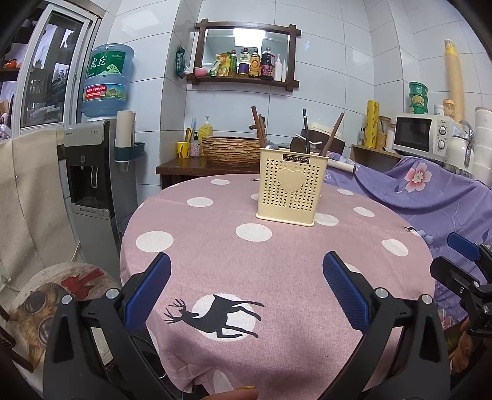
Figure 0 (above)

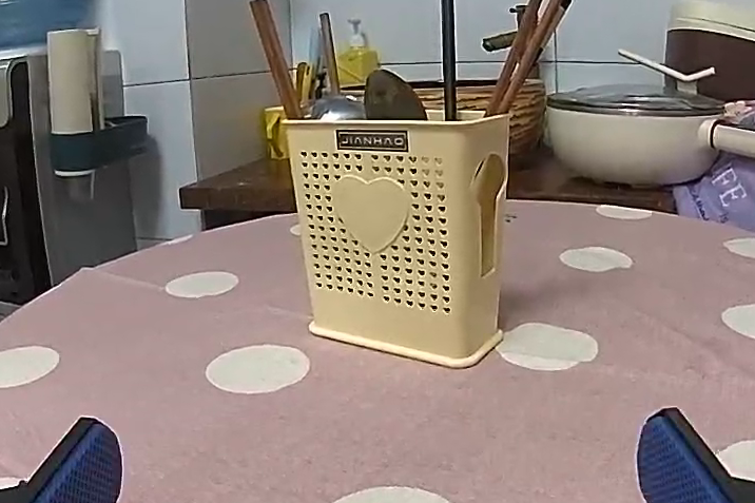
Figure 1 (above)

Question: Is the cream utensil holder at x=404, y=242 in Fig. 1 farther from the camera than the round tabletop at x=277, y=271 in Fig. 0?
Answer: yep

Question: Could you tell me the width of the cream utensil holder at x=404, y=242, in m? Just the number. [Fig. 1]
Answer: 0.140

